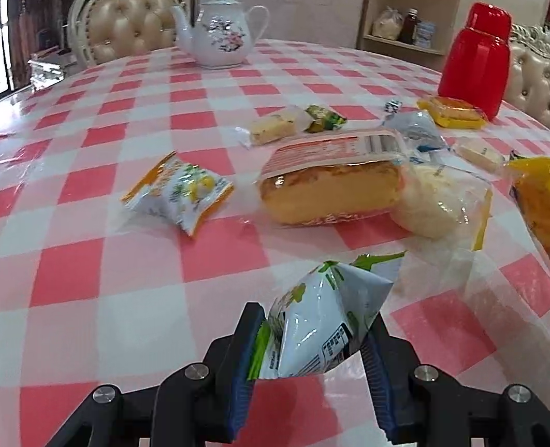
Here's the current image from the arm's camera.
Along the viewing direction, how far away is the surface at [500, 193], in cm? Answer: 29
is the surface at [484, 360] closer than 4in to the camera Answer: nope
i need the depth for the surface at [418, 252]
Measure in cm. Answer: 22
